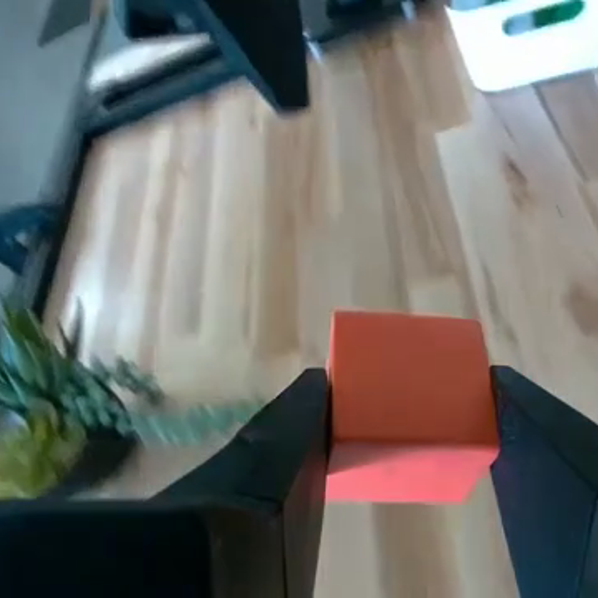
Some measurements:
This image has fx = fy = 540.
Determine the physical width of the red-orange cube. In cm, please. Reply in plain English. Measured across, the red-orange cube comes to 2.9 cm.
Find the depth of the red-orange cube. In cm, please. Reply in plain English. The red-orange cube sits 9.3 cm from the camera.
